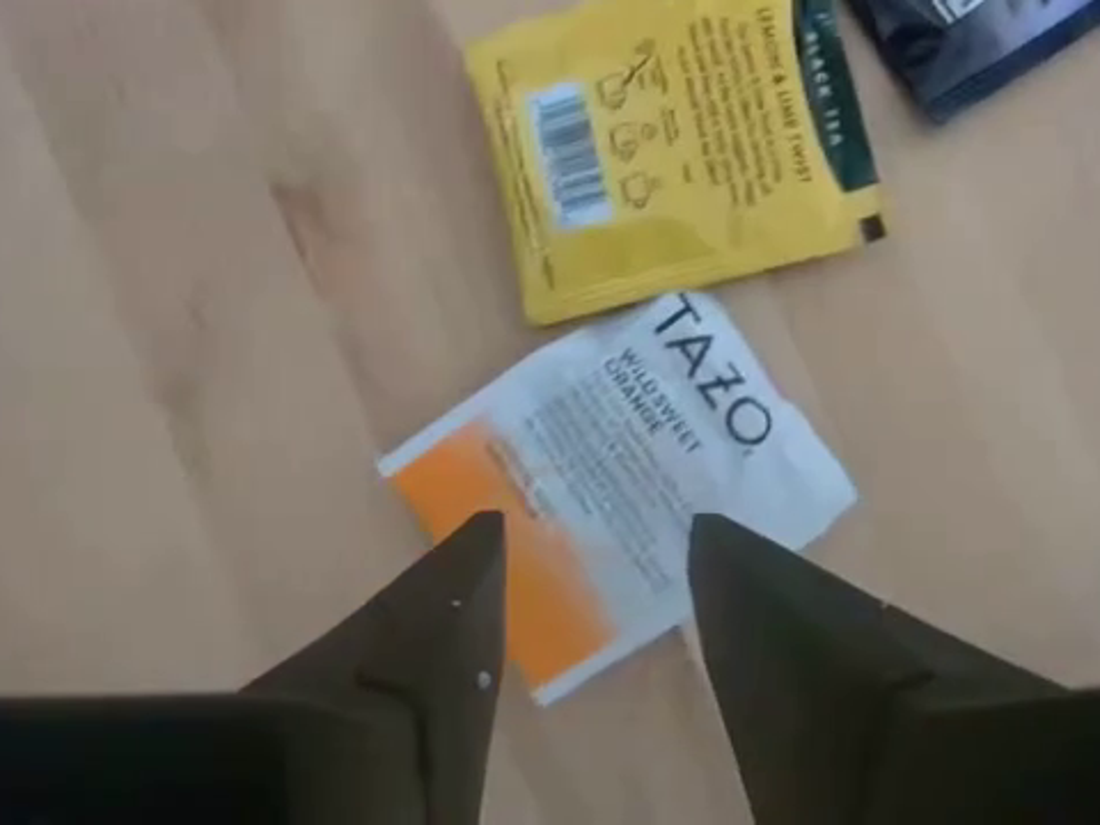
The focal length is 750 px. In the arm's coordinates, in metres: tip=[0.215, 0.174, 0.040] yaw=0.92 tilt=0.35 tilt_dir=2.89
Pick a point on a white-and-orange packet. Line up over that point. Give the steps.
White-and-orange packet: pixel (613, 486)
Spot straight below the gripper: (621, 495)
Error right in the picture ≈ -0.002 m
Error up in the picture ≈ 0.001 m
Picture right, in the arm's axes = (cos(yaw), sin(yaw)) = (cos(0.92), sin(0.92)) = (0.606, 0.796)
Picture up, in the arm's axes = (-sin(yaw), cos(yaw)) = (-0.796, 0.606)
Move = error right × picture right + error up × picture up = -0.002 × (0.606, 0.796) + 0.001 × (-0.796, 0.606) = (-0.002, -0.001) m
Target = tip + move = (0.215, 0.174) + (-0.002, -0.001) = (0.213, 0.173) m
Distance to move = √((-0.002)² + (-0.001)²) = 0.002 m
Lined up to begin with (within 0.02 m)? 0.002 < 0.02, so yes
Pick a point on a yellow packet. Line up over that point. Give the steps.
Yellow packet: pixel (670, 138)
Spot straight below the gripper: (621, 495)
Error right in the picture ≈ 0.009 m
Error up in the picture ≈ 0.075 m
Picture right, in the arm's axes = (cos(yaw), sin(yaw)) = (cos(0.92), sin(0.92)) = (0.606, 0.796)
Picture up, in the arm's axes = (-sin(yaw), cos(yaw)) = (-0.796, 0.606)
Move = error right × picture right + error up × picture up = 0.009 × (0.606, 0.796) + 0.075 × (-0.796, 0.606) = (-0.054, 0.053) m
Target = tip + move = (0.215, 0.174) + (-0.054, 0.053) = (0.161, 0.227) m
Distance to move = √((-0.054)² + 0.053²) = 0.076 m
Lined up to begin with (within 0.02 m)? 0.076 ≥ 0.02, so no
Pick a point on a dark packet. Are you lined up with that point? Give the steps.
Dark packet: pixel (979, 35)
Spot straight below the gripper: (621, 495)
Error right in the picture ≈ 0.070 m
Error up in the picture ≈ 0.093 m
Picture right, in the arm's axes = (cos(yaw), sin(yaw)) = (cos(0.92), sin(0.92)) = (0.606, 0.796)
Picture up, in the arm's axes = (-sin(yaw), cos(yaw)) = (-0.796, 0.606)
Move = error right × picture right + error up × picture up = 0.070 × (0.606, 0.796) + 0.093 × (-0.796, 0.606) = (-0.032, 0.112) m
Target = tip + move = (0.215, 0.174) + (-0.032, 0.112) = (0.183, 0.286) m
Distance to move = √((-0.032)² + 0.112²) = 0.116 m
Lined up (within 0.02 m)? 0.116 ≥ 0.02, so no
